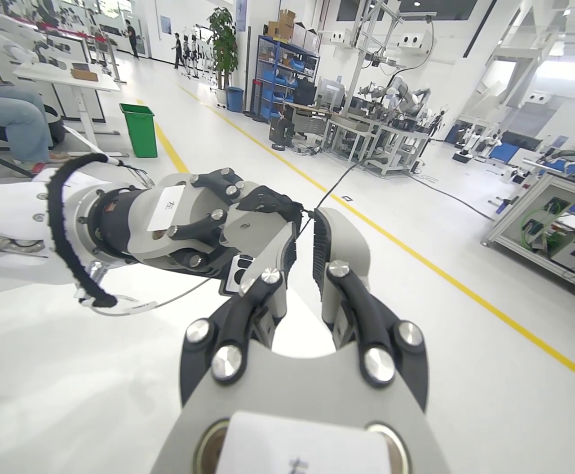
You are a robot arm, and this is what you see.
camera to the green bin near x=138, y=129 distance pls
No need to be exact. Say it as you would aloud.
=> Two hundred nine centimetres
Quick sanity check: the blue shelving rack near x=288, y=67 more than 200 centimetres out from the camera? Write 1 for yes and 0 for no.
=> 1
What distance separates the blue bin near x=234, y=98 from the camera? No need to be exact. Say it as you would aloud.
=> Four hundred eighty-nine centimetres
need distance the green bin near x=138, y=129 to the blue shelving rack near x=288, y=67
No need to be exact. Say it as you would aloud.
=> Three hundred fifty-two centimetres
the spot at x=285, y=387 vs the spot at x=302, y=110, which is further away
=> The spot at x=302, y=110
Depth of the potted plant near x=223, y=32 from the viewer? No need to be exact. Say it as you would aloud.
=> Four hundred forty-one centimetres
From the camera's point of view, how much farther is the spot at x=233, y=160 than the spot at x=376, y=230? No need to be exact. Say it as you would aloud.
=> Sixty-three centimetres
